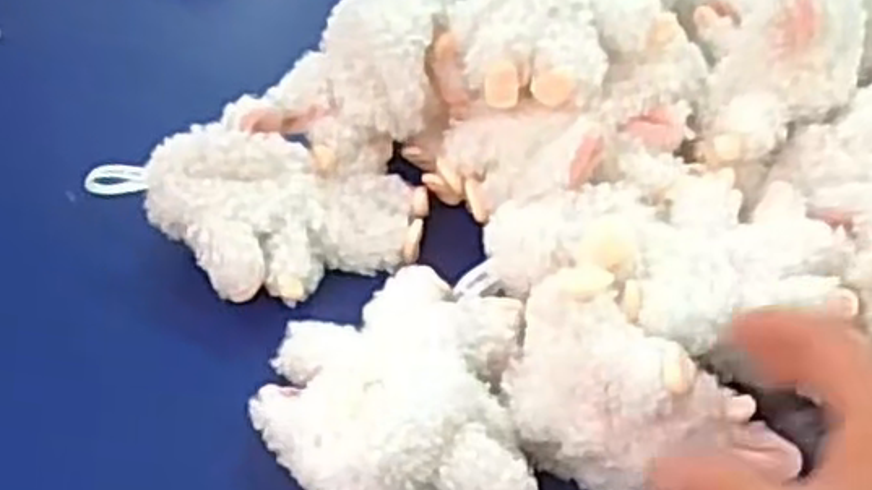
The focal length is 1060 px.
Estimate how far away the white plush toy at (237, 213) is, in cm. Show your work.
Edges: (99, 167), (395, 270)
Physical size ≈ 15.3 cm
Size in pixels = sqrt((395 - 99)^2 + (270 - 167)^2) = 313 px
Distance from the camera = focal length * physical size / size in pixels = 1060 * 15.3 / 313 = 51.8 cm
